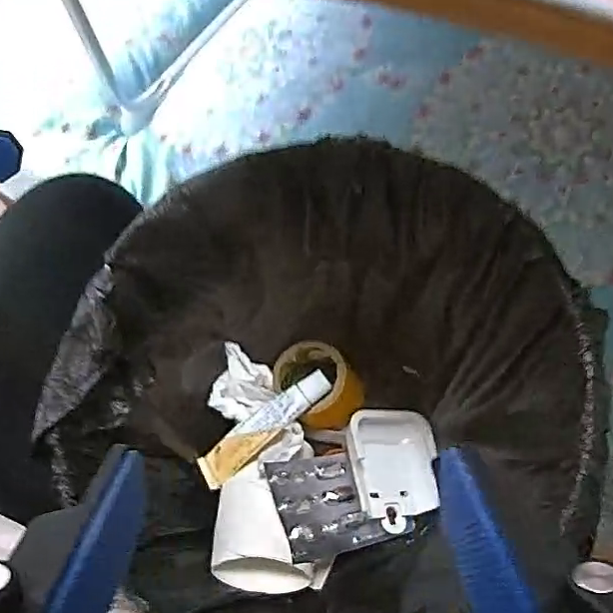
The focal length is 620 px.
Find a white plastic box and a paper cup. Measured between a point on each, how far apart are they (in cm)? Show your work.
White plastic box: pixel (390, 459), depth ≈ 34.8 cm
Paper cup: pixel (251, 539), depth ≈ 30.4 cm
Gap in the image plane ≈ 8.5 cm
Depth gap = 34.8 − 30.4 = 4.4 cm
Total distance = √(gap in the image plane² + depth gap²) = √(8.5² + 4.4²) = 9.6 cm
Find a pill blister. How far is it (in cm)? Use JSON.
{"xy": [320, 504], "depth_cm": 33.0}
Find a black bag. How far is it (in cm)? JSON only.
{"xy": [405, 260], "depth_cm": 30.6}
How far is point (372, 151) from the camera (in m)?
0.26
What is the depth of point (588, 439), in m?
0.19
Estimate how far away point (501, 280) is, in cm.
24.8
